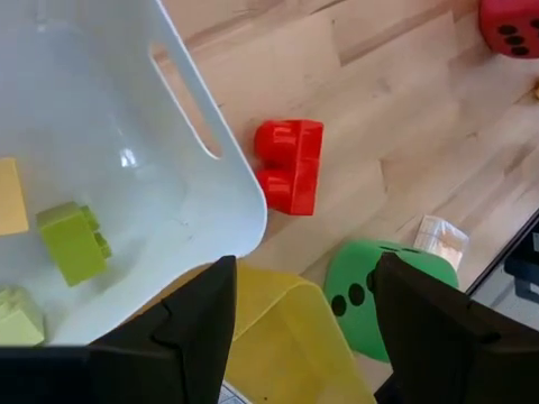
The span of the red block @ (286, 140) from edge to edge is 3.8 centimetres.
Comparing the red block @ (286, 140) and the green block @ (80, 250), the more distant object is the red block.
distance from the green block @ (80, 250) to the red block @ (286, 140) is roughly 13.5 centimetres
